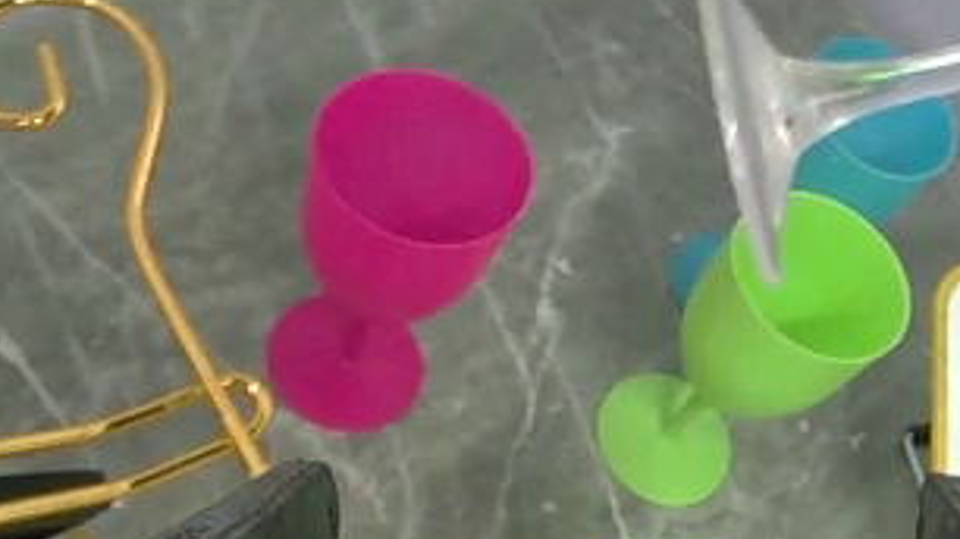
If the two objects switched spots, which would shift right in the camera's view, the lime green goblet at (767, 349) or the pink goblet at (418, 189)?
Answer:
the pink goblet
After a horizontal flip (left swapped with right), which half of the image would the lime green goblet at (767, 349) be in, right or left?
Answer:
left
